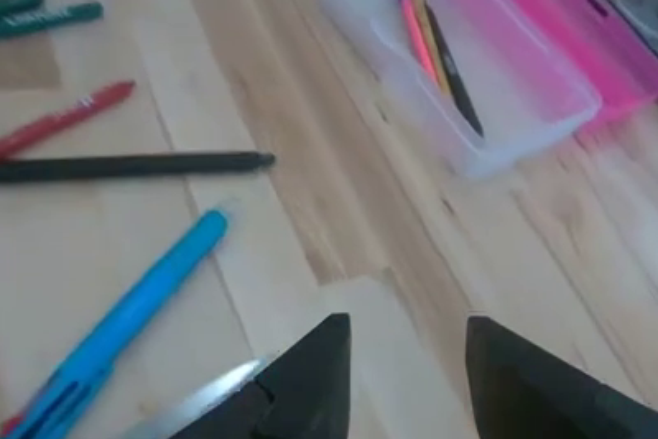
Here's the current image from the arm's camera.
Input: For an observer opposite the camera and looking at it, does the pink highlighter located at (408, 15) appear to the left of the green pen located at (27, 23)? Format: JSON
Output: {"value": "yes"}
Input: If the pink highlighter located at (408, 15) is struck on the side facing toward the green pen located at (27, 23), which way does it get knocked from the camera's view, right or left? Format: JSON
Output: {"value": "right"}
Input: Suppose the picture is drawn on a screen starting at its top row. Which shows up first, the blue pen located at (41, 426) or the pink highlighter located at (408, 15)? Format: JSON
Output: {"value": "the pink highlighter"}
